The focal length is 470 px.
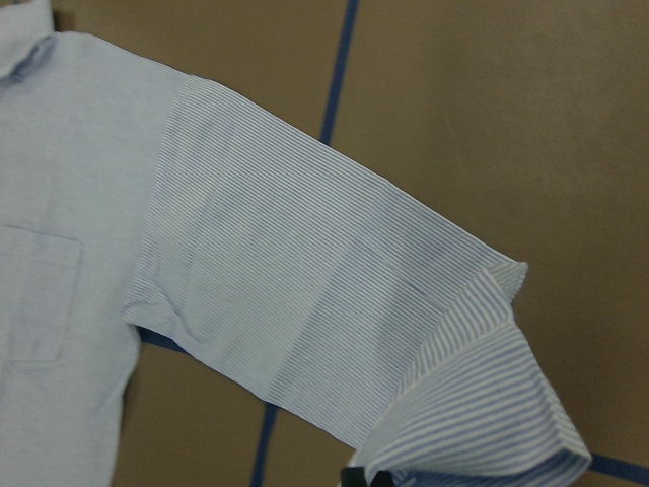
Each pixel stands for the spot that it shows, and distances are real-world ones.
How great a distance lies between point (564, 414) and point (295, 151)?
10.58 inches

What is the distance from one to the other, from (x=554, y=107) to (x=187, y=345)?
32.2 cm

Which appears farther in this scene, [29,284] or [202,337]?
[29,284]

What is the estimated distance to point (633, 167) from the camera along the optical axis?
0.962 feet

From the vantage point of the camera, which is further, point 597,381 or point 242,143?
point 242,143

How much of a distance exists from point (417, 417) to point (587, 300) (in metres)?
0.190

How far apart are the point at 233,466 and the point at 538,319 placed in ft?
0.787

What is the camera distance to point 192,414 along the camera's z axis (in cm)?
36.5

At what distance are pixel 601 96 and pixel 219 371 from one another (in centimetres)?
33.2

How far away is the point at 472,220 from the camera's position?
0.320 meters

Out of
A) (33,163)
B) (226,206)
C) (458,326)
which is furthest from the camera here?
(33,163)

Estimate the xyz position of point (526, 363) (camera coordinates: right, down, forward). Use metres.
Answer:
(0.067, 0.041, 0.157)

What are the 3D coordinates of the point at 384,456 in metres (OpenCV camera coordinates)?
(0.019, 0.069, 0.151)

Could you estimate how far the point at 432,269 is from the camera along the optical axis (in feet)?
1.061

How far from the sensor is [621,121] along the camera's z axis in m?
0.300

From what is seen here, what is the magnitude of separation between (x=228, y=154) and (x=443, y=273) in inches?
7.91

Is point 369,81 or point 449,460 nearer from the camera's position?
point 449,460

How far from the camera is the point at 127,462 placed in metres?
0.376

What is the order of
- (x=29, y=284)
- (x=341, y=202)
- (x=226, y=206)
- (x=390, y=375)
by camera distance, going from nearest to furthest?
(x=390, y=375)
(x=341, y=202)
(x=226, y=206)
(x=29, y=284)

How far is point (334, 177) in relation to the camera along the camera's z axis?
14.07 inches

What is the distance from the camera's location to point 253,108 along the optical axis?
39.2 cm

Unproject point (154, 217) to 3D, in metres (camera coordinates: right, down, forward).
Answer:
(-0.148, -0.021, 0.406)

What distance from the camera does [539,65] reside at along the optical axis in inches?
12.70
